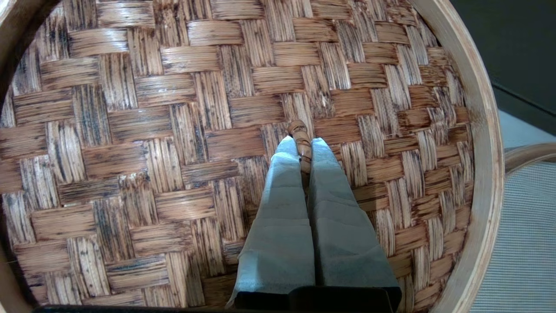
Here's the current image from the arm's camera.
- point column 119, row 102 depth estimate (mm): 129
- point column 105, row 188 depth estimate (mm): 128
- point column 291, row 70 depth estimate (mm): 148
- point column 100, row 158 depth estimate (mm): 127
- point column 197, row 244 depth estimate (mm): 134
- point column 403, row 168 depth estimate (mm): 160
